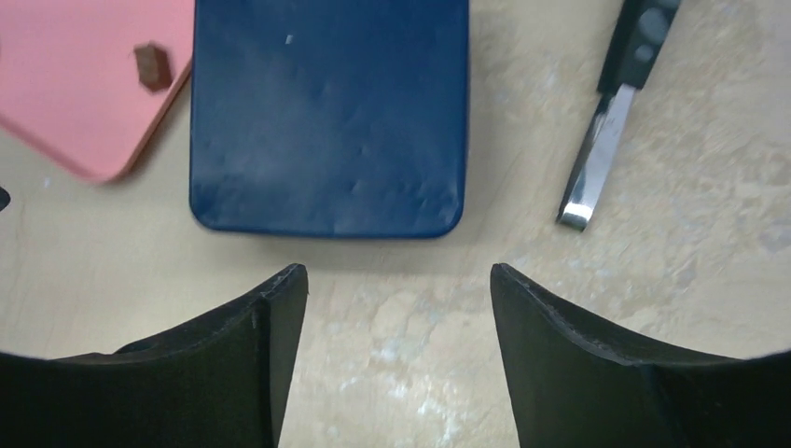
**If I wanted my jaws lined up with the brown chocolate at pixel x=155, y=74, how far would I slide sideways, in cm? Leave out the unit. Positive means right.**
-19.9

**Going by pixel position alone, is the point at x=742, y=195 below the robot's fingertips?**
no

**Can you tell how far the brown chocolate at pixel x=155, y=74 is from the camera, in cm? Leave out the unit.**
32.4

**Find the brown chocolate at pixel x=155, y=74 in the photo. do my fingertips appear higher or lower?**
lower

